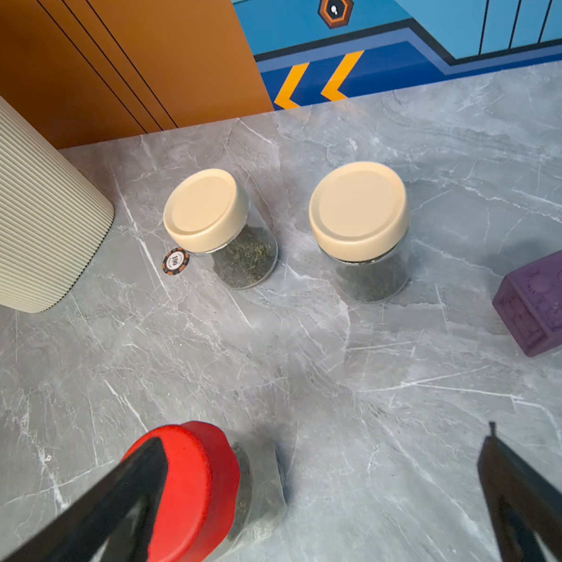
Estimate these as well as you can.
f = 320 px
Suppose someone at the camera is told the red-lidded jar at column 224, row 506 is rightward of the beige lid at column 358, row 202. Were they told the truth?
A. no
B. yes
A. no
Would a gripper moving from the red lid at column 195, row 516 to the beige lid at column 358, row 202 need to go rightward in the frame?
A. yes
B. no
A. yes
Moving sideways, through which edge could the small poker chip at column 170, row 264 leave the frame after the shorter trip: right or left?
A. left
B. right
A. left
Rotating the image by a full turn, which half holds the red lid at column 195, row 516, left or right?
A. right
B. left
B. left
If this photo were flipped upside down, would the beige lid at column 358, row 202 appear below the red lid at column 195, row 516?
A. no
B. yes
B. yes
